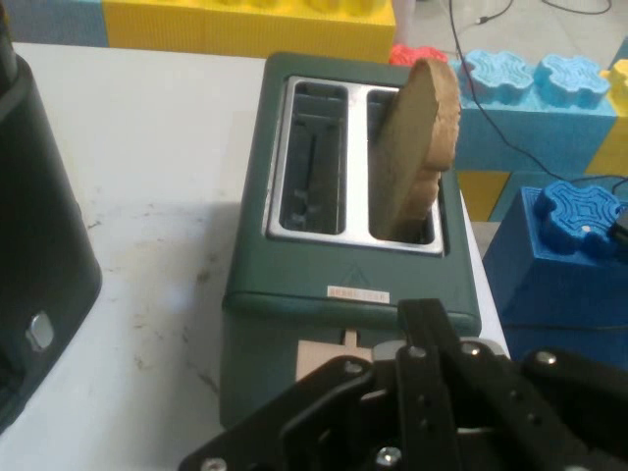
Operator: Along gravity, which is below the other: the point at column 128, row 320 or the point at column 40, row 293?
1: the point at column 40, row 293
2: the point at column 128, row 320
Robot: 2
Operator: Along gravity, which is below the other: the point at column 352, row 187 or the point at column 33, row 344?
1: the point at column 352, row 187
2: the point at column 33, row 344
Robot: 2
